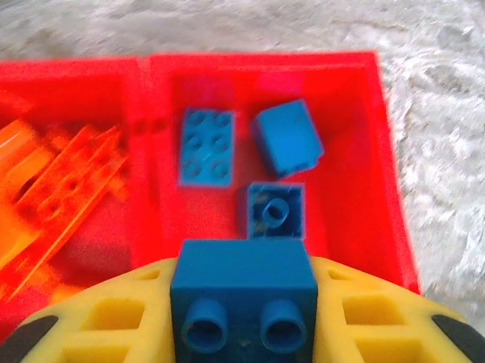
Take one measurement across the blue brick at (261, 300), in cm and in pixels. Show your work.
Physical size ≈ 2.9 cm
Endpoints: (171, 300), (317, 300)
Size in pixels = 317 - 171 = 146 px
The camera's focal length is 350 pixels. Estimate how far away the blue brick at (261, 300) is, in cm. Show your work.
Distance from the camera = focal length × physical size / size in pixels = 350 × 2.9 / 146 = 7.0 cm
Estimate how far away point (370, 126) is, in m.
0.179
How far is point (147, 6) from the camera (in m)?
0.251
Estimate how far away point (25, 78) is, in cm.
15.4
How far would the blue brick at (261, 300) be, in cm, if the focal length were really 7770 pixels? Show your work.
Distance from the camera = focal length × physical size / size in pixels = 7770 × 2.9 / 146 = 154.3 cm
